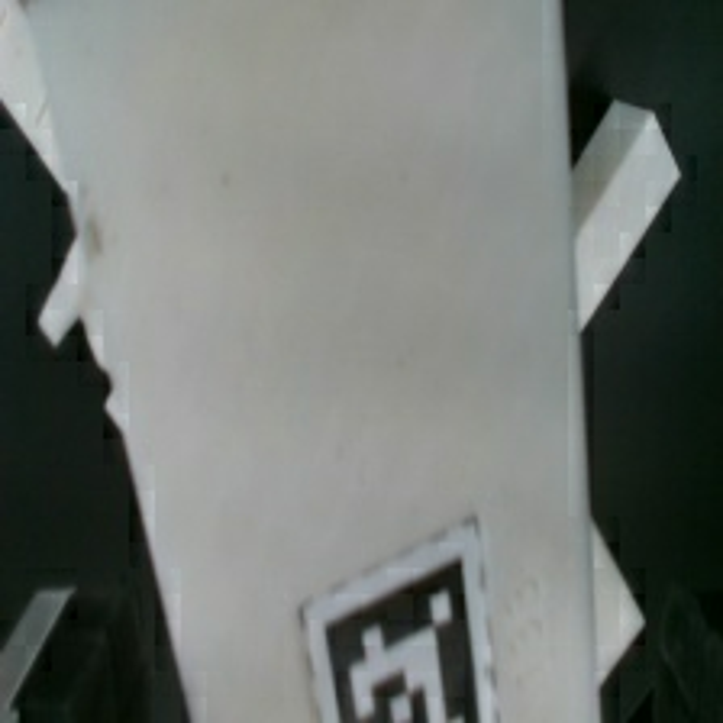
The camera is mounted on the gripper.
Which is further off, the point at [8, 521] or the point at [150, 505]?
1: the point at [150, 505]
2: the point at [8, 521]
2
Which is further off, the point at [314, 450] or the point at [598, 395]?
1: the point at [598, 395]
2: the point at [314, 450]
1
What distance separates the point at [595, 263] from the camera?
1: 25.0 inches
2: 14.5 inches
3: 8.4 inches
3
